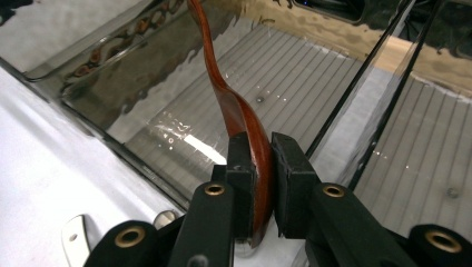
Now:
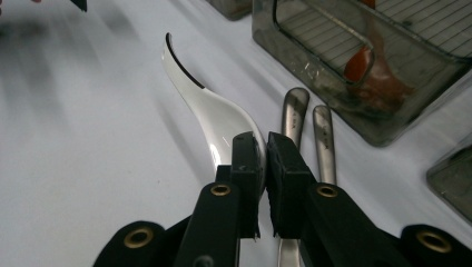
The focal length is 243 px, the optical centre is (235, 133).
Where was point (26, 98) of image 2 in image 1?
out of view
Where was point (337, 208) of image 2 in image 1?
on the gripper
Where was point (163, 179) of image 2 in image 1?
out of view
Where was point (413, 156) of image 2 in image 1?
[277, 257]
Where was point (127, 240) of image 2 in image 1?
on the gripper
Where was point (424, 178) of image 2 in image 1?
out of view
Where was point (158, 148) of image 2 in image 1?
out of view
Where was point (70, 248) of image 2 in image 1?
out of view
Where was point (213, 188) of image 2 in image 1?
on the gripper
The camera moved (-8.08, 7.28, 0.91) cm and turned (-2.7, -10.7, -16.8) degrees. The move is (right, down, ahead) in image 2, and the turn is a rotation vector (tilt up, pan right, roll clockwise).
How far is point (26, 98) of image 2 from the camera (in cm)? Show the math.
In image 1: out of view, so can't triangulate
Depth by eye: about 20.5 cm
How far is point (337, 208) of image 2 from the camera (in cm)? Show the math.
In image 1: it moves with the camera, so can't triangulate
Depth by eye: about 6.0 cm
